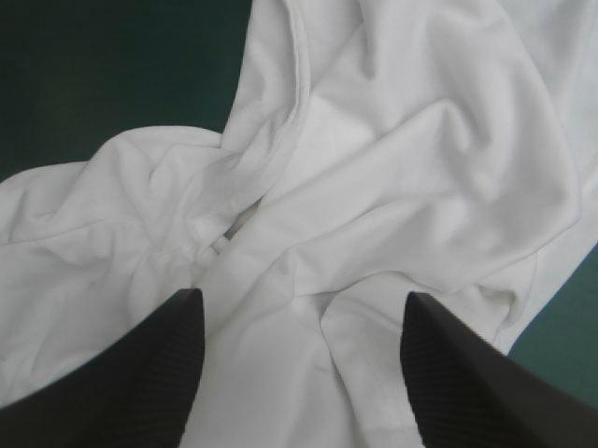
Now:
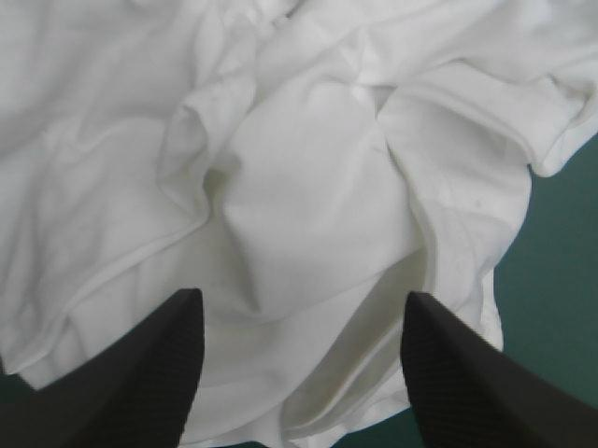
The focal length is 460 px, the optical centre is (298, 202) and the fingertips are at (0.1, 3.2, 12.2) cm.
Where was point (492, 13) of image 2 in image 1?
[408, 225]
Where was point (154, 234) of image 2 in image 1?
out of view
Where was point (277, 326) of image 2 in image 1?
out of view
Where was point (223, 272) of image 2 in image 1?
out of view
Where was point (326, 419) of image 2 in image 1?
out of view
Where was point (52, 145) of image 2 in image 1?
[10, 376]
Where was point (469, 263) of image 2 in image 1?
out of view
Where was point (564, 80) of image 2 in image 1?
[489, 287]
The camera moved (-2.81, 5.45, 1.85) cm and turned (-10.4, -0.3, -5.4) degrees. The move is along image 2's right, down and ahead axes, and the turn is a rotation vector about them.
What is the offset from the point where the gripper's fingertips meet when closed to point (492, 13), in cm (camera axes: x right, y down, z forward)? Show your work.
Same point in image 1: (408, 225)
Lens distortion: small
With the camera's turn undone = (408, 225) rotated by (10.4, 0.3, 5.4) degrees = (412, 152)
Parallax in y = 152 - 13 = 139 px
Pixels from centre = 152 - 202 = -50 px
Depth = (focal length * move down - pixels from centre * move ahead) / parallax = (460 * 5.45 - (-50) * 1.85) / 139 = (2507 - (-92.5)) / 139 = 2599.5 / 139 = 18.7 cm
Right of the camera = (x - centre x) * depth / focal length = (492 - 298) * 18.7 / 460 = 7.9 cm
Down from the camera = (y - centre y) * depth / focal length = (13 - 202) * 18.7 / 460 = -7.7 cm
From the fingertips = (right, down, depth) - fingertips = (7.9, -7.7, 18.7) - (0.1, 3.2, 12.2) = (7.8, -10.9, 6.5) cm
Between the fingers? no
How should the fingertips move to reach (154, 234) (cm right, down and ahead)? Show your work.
Same point in image 1: out of view, so can't triangulate
Estimated depth ~ 21.0 cm
Right of the camera = (x - centre x) * depth / focal length = (154 - 298) * 21.0 / 460 = -6.6 cm
Down from the camera = (y - centre y) * depth / focal length = (234 - 202) * 21.0 / 460 = 1.5 cm
From the fingertips = (right, down, depth) - fingertips = (-6.6, 1.5, 21.0) - (0.1, 3.2, 12.2) = (-6.7, -1.7, 8.8) cm
Between the fingers? no
